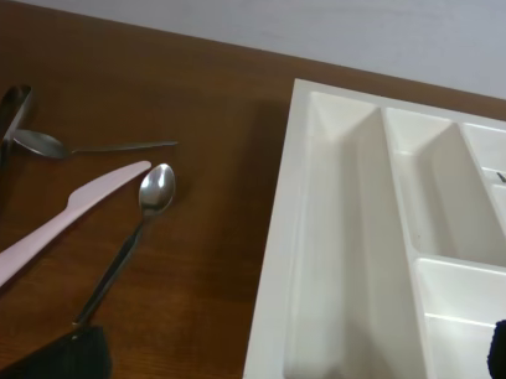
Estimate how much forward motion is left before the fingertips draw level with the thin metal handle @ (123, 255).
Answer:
164 millimetres
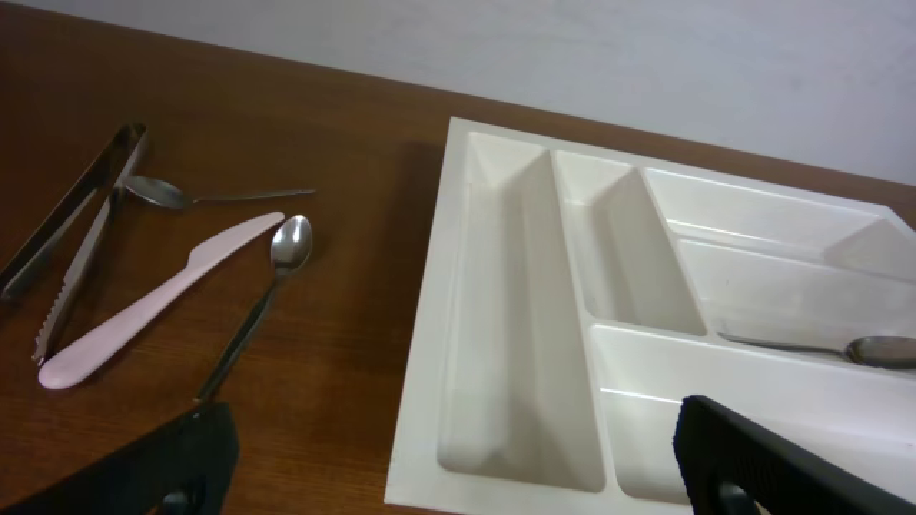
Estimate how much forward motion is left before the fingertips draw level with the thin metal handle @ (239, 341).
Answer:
145 millimetres
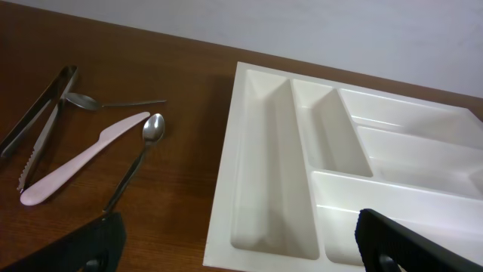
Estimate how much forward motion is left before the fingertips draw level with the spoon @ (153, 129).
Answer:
209 millimetres
